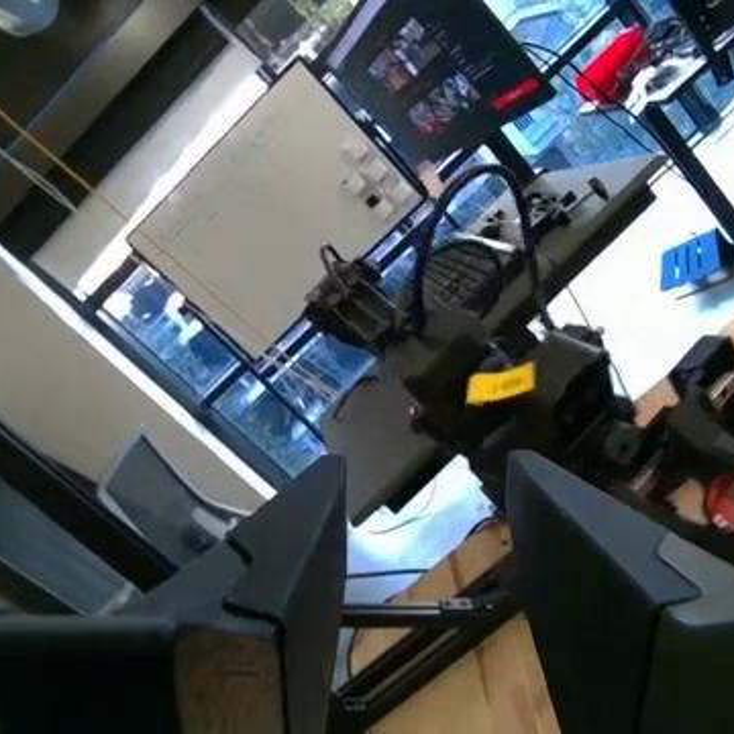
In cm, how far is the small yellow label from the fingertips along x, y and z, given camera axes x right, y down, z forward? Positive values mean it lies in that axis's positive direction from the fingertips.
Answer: [5.9, -0.8, 24.2]
